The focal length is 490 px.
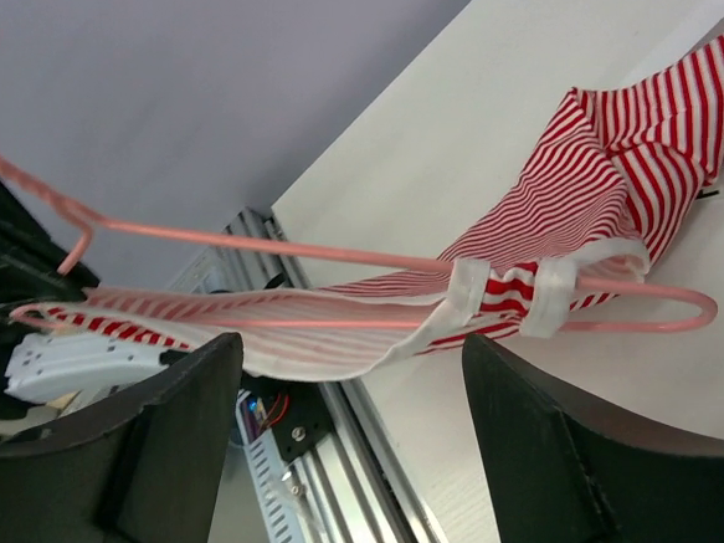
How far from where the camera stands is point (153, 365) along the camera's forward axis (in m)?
0.449

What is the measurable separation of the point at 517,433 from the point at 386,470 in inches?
14.38

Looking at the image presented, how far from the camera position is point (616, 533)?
65mm

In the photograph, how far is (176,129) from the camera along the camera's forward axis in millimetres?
648

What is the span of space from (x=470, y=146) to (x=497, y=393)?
1.534 feet

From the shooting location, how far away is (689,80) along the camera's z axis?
1.213ft

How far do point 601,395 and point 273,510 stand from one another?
33.2 centimetres

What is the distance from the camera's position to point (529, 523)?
96 mm

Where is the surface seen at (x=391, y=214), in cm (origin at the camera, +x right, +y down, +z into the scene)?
(3.5, -6.6, 57.0)

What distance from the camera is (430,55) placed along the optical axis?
2.157ft

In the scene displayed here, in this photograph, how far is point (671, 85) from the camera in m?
0.377

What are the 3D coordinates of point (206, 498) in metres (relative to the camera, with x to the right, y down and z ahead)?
(-0.038, 0.056, 0.117)

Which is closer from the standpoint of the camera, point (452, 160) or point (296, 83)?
point (452, 160)

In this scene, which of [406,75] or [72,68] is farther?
[406,75]

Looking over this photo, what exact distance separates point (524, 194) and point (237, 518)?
1.430 feet

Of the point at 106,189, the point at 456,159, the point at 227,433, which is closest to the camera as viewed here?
the point at 227,433

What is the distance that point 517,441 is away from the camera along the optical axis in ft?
0.336
